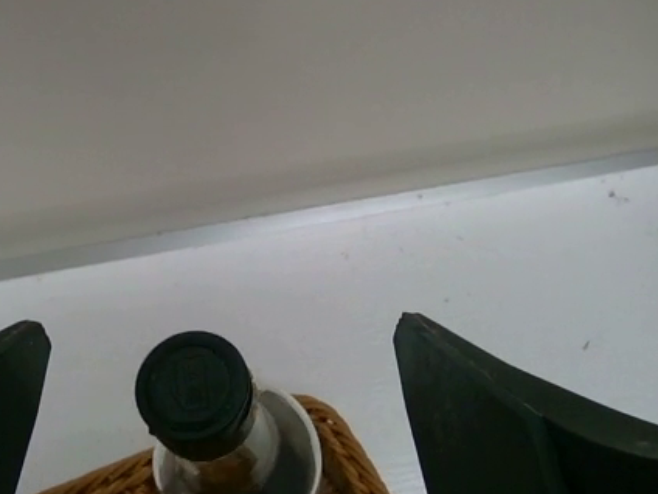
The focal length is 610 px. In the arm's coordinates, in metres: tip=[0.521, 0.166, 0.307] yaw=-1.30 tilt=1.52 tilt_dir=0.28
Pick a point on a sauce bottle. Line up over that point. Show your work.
Sauce bottle: at (235, 463)
Spot straight below the gripper: (229, 360)
Offset right in the image ≈ -0.004 m
Offset up in the image ≈ -0.015 m
Image right, in the arm's axes = (cos(yaw), sin(yaw)) = (cos(-1.30), sin(-1.30)) = (0.267, -0.964)
Image up, in the arm's axes = (-sin(yaw), cos(yaw)) = (0.964, 0.267)
Move = offset right × image right + offset up × image up = -0.004 × (0.267, -0.964) + (-0.015) × (0.964, 0.267) = (-0.016, 0.000) m
Goal = tip + move = (0.521, 0.166) + (-0.016, 0.000) = (0.505, 0.166) m
Distance to move = √((-0.016)² + 0.000²) = 0.016 m
Lined up already (within 0.02 m)? 0.016 < 0.02, so yes
